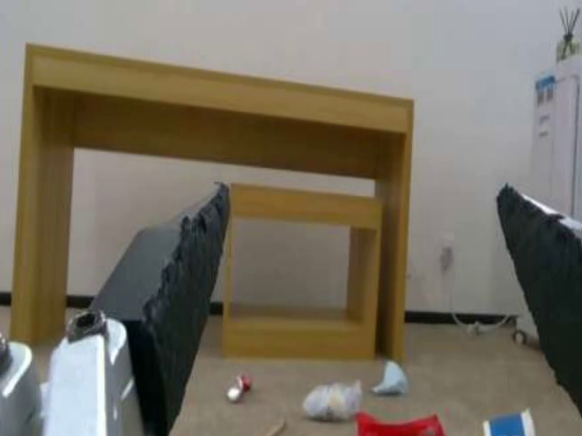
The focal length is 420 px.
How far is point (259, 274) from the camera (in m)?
2.13
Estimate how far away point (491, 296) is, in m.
2.40
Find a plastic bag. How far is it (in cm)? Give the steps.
Location: (332, 403)
Edges: (302, 406), (360, 399)
Apparent size = √((360 - 302)² + (406 - 399)²) = 58 px
True size ≈ 15.4 cm
Depth = focal length · true size / apparent size = 420 · 15.4 / 58 = 111.5 cm
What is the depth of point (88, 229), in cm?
198.2
